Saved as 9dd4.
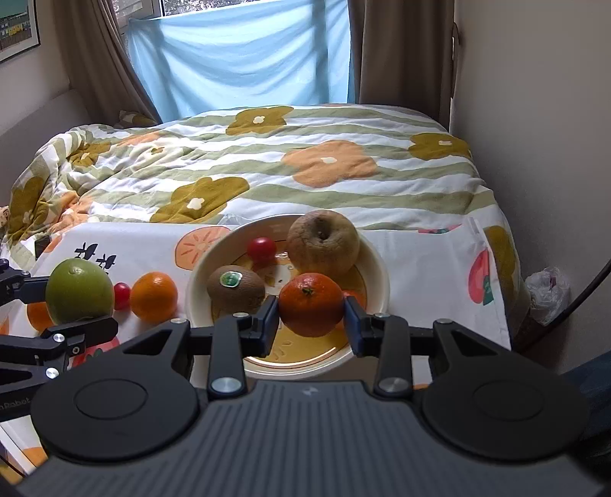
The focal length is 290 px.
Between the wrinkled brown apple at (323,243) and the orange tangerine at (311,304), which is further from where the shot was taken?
the wrinkled brown apple
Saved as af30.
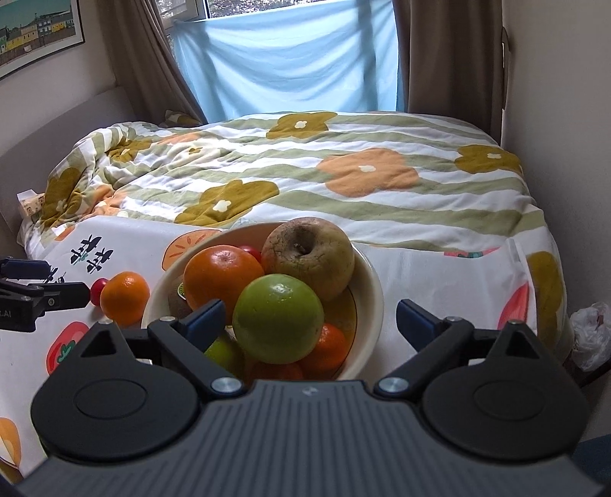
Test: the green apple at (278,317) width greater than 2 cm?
yes
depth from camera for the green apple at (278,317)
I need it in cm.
12.7 cm
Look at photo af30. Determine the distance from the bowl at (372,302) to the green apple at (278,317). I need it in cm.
9.9 cm
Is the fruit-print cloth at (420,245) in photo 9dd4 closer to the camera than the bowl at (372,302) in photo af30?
no
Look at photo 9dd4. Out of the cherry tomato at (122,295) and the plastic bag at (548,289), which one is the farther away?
the plastic bag
